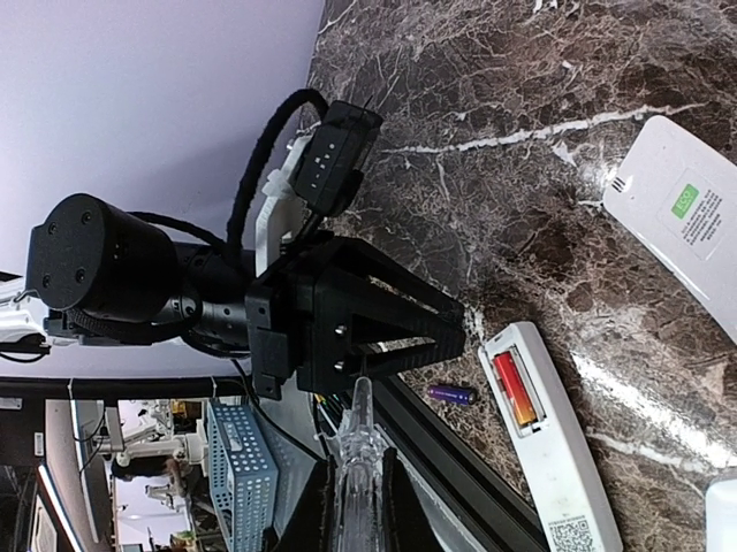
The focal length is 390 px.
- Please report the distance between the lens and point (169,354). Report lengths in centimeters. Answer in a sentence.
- The z-distance from the camera to point (169,354) is 65.0 cm.
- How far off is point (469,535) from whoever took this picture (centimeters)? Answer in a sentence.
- Point (469,535) lies at roughly 24.0 cm from the camera.
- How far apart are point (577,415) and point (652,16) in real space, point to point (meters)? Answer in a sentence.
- Measured in 3D, the distance from point (577,415) to point (652,16) is 0.221 m.
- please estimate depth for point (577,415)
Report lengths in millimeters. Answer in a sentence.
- The depth of point (577,415) is 184 mm.
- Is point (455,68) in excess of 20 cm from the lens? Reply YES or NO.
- YES
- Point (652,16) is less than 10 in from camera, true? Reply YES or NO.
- YES
